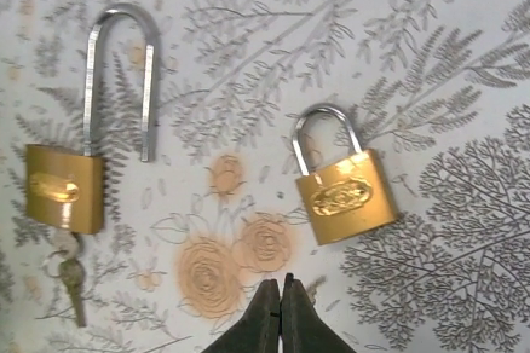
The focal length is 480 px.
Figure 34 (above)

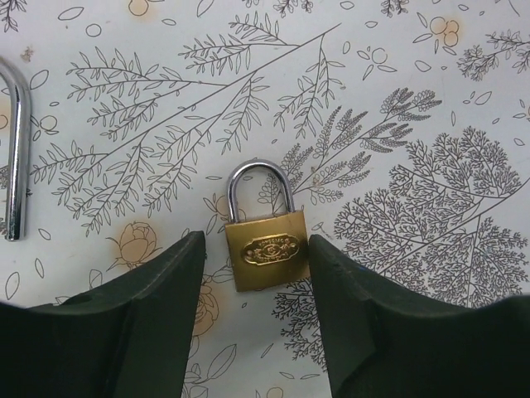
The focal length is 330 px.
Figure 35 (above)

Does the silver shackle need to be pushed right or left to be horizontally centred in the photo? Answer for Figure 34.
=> Right.
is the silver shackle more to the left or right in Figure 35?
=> Left.
